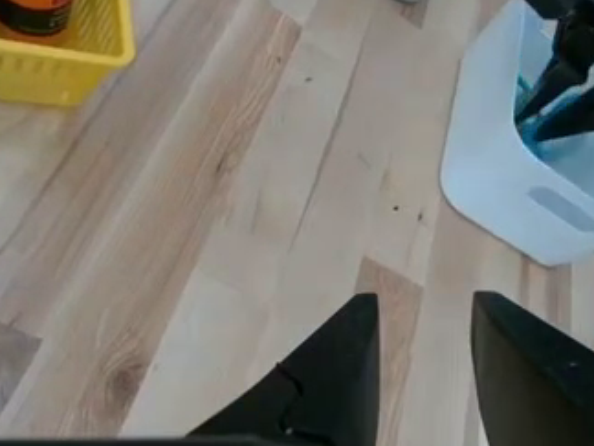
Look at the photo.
Distance from camera to point <314, 347>: does it exceed 20 cm? No
Judge whether point <88, 270> lies more than 12 cm away from the camera. Yes
In three-dimensional space, how far apart are point <33, 360> and point <314, 347>? [cm] Round it. Tell me briefly. Point <33, 360> and point <314, 347> are 21 cm apart.
If I'm looking through this camera, how far away is point <527, 283>? [cm] Round it. Tell me briefly. Point <527, 283> has a depth from the camera of 41 cm.
